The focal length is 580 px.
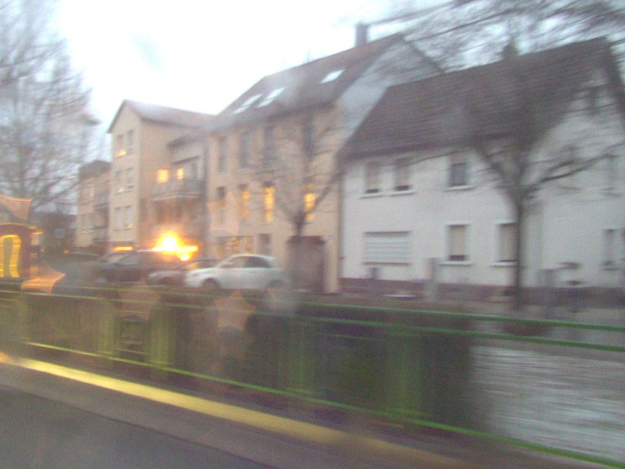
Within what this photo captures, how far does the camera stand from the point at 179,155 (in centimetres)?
4101

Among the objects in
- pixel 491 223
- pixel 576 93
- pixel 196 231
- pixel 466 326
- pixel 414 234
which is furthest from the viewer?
pixel 196 231

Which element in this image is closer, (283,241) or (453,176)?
(453,176)

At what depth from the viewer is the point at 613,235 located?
24.8 m

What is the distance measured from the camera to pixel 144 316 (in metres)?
6.66

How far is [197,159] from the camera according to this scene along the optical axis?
38.9 m

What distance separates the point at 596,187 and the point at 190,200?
25.0 m

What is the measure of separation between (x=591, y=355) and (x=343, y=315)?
5.11 m

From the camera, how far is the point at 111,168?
44.5m

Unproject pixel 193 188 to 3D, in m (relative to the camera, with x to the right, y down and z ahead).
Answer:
(-7.83, -2.96, 37.59)

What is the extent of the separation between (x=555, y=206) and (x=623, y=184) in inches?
195

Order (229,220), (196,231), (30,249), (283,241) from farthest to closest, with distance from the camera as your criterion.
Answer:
(196,231)
(229,220)
(283,241)
(30,249)

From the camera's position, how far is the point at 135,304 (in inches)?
265

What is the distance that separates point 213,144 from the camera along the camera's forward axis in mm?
34395

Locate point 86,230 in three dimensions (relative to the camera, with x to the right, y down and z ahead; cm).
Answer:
(-2005, -41, 5018)

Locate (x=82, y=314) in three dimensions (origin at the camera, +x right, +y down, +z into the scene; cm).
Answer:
(-301, 102, 738)

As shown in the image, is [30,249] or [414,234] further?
[414,234]

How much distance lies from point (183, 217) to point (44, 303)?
32.9m

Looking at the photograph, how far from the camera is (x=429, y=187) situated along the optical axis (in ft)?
81.3

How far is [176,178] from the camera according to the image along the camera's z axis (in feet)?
137

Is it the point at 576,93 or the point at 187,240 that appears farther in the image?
the point at 187,240

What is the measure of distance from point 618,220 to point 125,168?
31.7 metres

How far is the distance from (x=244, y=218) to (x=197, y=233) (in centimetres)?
618
